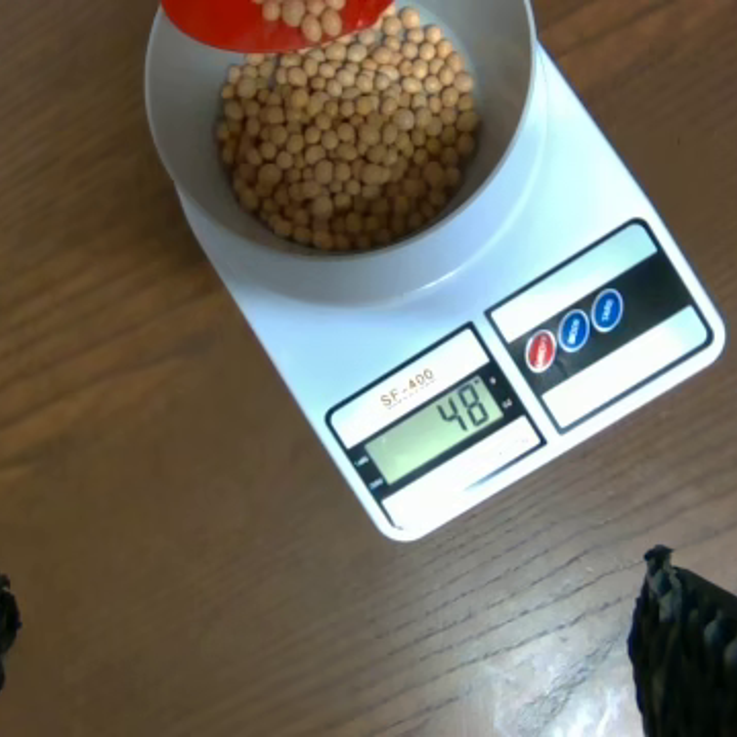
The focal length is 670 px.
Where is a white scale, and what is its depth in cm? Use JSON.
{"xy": [459, 377], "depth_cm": 25.5}
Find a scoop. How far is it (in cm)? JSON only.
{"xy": [246, 31], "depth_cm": 18.0}
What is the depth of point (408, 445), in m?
0.258
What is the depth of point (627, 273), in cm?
24.7
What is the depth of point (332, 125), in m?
0.230
